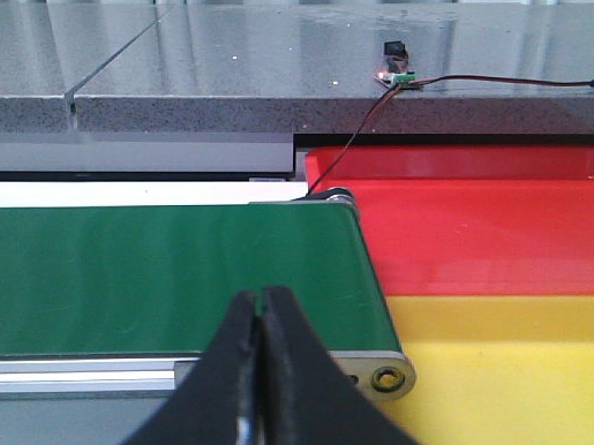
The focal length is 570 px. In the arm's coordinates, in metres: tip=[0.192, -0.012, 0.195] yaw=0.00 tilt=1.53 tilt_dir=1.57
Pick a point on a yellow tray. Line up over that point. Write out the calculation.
Yellow tray: pixel (524, 384)
Going straight down, the gripper lands: below the image
Error right in the image ≈ 0.144 m
Error up in the image ≈ 0.170 m
Image right, in the arm's axes = (cos(yaw), sin(yaw)) = (cos(0.00), sin(0.00)) = (1.000, 0.000)
Image up, in the arm's axes = (-sin(yaw), cos(yaw)) = (0.000, 1.000)
Move = error right × image right + error up × image up = 0.144 × (1.000, 0.000) + 0.170 × (0.000, 1.000) = (0.144, 0.170) m
New position = tip + move = (0.192, -0.012) + (0.144, 0.170) = (0.336, 0.158) m
Distance to move = √(0.144² + 0.170²) = 0.223 m
Lined up already (within 0.02 m)? 0.223 ≥ 0.02, so no
